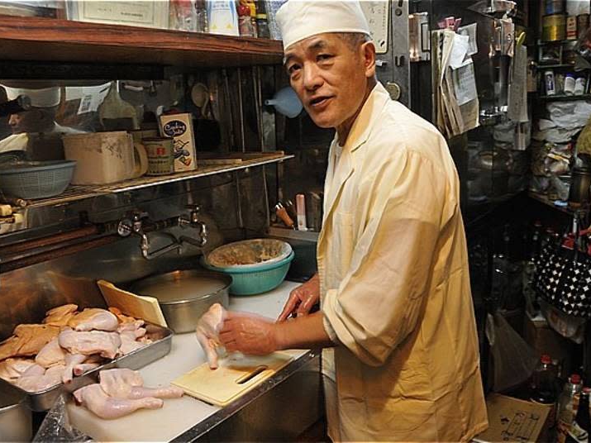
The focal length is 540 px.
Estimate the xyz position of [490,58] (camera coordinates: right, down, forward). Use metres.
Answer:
(0.76, -0.64, 2.10)

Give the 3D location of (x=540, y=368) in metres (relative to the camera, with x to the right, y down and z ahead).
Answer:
(1.12, 0.67, 2.46)

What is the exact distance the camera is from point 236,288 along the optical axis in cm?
171

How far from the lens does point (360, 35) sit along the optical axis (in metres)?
1.16

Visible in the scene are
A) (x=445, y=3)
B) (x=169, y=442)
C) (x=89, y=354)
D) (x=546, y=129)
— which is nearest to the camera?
(x=169, y=442)

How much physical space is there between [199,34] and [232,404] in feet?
2.86

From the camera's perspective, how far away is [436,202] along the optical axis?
3.41 ft

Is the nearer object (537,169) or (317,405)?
(317,405)

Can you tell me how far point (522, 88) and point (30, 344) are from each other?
2438 mm

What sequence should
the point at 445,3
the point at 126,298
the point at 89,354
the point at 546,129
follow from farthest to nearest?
1. the point at 546,129
2. the point at 445,3
3. the point at 126,298
4. the point at 89,354

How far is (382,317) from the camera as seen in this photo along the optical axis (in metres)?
1.03

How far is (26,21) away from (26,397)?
2.37ft

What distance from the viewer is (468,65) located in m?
1.78

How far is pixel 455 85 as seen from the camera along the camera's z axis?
5.60 feet

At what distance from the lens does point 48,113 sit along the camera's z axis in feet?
4.70

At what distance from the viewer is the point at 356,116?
1.20m

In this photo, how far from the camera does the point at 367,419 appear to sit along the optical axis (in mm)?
1219

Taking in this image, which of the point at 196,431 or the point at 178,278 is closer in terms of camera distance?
the point at 196,431

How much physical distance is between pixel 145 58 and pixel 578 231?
7.06ft

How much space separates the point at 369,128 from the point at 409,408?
614mm

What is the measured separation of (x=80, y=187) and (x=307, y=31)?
65cm

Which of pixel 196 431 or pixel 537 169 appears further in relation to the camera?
pixel 537 169

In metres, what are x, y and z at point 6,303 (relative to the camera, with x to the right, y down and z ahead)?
(-0.73, 0.21, 1.35)
